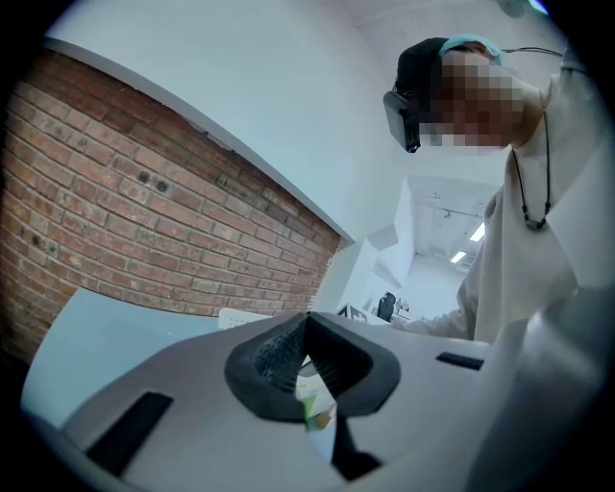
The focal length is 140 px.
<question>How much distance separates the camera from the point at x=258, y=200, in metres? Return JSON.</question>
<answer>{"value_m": 0.600}</answer>
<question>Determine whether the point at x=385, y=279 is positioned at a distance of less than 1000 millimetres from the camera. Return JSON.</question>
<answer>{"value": false}</answer>
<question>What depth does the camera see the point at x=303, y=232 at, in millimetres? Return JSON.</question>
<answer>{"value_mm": 829}</answer>
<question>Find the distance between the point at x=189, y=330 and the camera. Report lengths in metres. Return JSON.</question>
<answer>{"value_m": 0.475}</answer>
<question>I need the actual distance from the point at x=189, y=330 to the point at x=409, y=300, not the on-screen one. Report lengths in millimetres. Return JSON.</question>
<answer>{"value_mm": 5306}</answer>
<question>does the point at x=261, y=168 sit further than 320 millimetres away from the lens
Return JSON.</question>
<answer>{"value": true}</answer>
